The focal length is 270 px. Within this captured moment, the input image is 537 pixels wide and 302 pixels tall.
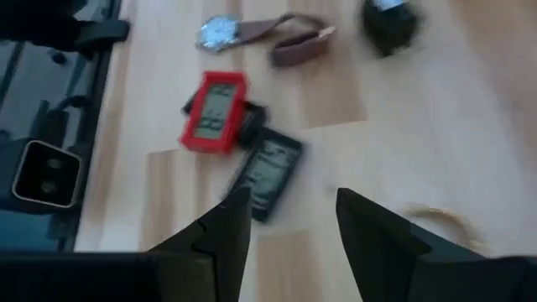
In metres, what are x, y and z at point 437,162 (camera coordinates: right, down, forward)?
(0.111, 0.007, 0.177)

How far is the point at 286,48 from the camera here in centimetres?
21.3

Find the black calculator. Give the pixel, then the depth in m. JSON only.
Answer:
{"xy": [267, 171], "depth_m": 0.185}

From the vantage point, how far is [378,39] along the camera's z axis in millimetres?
211

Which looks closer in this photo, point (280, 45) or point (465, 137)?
point (465, 137)

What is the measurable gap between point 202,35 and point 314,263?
22.1 cm

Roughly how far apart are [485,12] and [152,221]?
0.989 ft

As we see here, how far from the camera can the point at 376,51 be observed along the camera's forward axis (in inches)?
8.55

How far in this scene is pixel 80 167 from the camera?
0.219 m

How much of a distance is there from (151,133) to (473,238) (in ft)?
0.788

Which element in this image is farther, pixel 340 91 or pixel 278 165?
pixel 340 91

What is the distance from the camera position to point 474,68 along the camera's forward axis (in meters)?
0.196

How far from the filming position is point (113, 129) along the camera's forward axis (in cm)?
24.0

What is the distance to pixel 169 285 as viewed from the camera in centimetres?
4.0

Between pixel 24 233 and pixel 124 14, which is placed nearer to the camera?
pixel 24 233

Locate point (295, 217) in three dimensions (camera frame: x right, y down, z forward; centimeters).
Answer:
(1.8, 4.4, 18.1)

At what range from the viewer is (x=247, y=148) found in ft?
0.676

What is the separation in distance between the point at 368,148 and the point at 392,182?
0.028 meters
